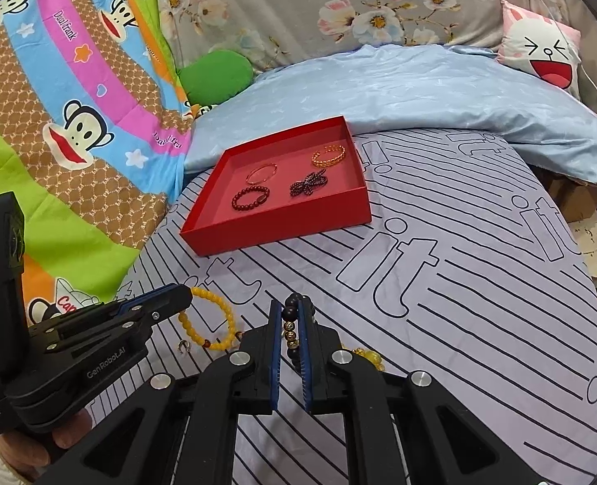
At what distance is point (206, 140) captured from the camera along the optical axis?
1.932 feet

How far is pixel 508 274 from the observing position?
0.18 m

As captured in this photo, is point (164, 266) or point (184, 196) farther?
point (184, 196)

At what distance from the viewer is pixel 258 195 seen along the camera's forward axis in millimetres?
405

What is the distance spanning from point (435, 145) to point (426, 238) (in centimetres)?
20.9

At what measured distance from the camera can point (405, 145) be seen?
1.240 ft

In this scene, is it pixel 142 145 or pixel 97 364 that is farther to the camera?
pixel 142 145

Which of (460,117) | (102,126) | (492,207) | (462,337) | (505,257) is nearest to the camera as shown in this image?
(462,337)

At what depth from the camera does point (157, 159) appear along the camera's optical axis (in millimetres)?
567

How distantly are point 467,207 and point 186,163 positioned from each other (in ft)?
1.89

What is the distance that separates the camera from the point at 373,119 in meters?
0.41

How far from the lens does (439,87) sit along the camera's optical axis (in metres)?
0.46

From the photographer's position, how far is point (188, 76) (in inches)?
34.46

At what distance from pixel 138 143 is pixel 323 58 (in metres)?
0.83

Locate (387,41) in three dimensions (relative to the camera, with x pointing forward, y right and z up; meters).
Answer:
(0.828, 0.407, 0.899)

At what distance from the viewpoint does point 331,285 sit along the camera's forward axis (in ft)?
0.82

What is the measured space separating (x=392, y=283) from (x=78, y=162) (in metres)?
0.65

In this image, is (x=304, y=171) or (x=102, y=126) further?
(x=102, y=126)

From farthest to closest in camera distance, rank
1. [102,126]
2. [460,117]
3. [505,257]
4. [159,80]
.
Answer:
[159,80] → [102,126] → [460,117] → [505,257]

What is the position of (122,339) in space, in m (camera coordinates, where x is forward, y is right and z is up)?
(0.093, -0.082, -0.045)

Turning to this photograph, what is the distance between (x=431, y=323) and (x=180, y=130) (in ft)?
2.60

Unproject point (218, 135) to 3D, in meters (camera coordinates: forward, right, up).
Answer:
(0.587, -0.200, 0.272)

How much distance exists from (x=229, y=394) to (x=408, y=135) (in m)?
0.46
